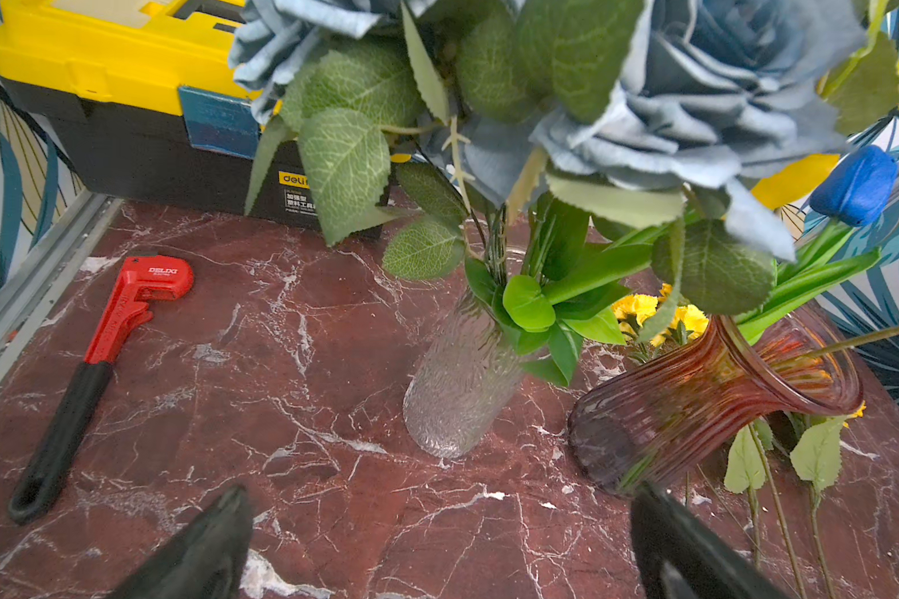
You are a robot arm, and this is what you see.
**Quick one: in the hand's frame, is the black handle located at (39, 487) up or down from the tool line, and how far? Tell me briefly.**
Go 6.1 inches down.

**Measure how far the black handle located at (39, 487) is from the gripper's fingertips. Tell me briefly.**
I estimate 13.5 inches.

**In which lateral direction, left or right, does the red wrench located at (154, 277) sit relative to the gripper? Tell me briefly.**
The answer is left.

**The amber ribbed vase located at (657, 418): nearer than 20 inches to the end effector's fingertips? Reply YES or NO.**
YES

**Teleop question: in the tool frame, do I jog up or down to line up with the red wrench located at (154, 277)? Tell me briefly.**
The gripper should go down.

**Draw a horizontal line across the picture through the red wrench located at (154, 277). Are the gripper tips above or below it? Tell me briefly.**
In the picture, the gripper tips are below the red wrench located at (154, 277).

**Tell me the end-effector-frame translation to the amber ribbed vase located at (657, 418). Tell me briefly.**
You'd move 7.2 inches right, 6.1 inches down and 7.0 inches forward.

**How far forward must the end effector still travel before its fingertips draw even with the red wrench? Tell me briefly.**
Close to 10.7 inches.

